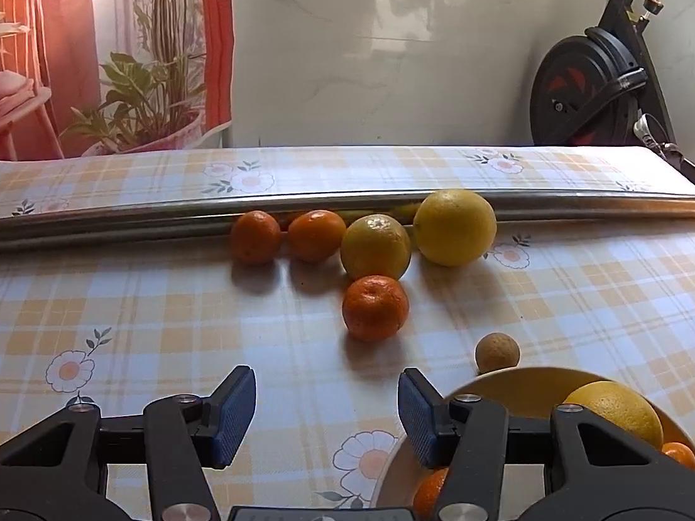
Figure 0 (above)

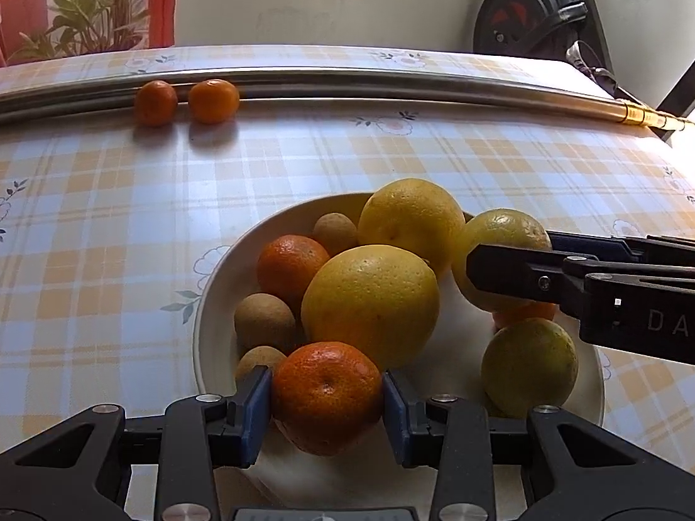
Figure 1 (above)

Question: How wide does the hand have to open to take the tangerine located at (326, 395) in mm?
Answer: 33

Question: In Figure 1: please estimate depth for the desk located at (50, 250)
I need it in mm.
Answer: 245

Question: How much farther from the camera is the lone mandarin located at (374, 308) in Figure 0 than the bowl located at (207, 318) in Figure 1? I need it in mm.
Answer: 62

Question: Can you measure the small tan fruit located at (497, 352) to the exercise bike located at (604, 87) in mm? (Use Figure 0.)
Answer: 1140

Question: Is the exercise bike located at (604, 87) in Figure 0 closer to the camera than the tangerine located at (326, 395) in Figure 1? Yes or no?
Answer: No

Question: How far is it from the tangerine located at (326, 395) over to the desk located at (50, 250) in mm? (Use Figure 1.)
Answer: 206

